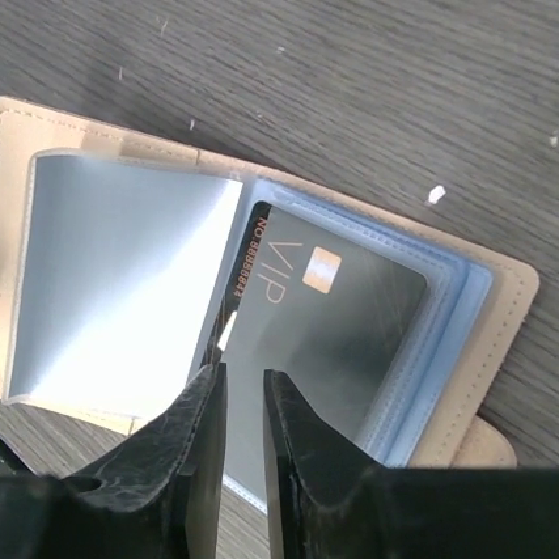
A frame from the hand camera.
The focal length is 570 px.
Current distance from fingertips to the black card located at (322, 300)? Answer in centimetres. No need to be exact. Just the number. 3
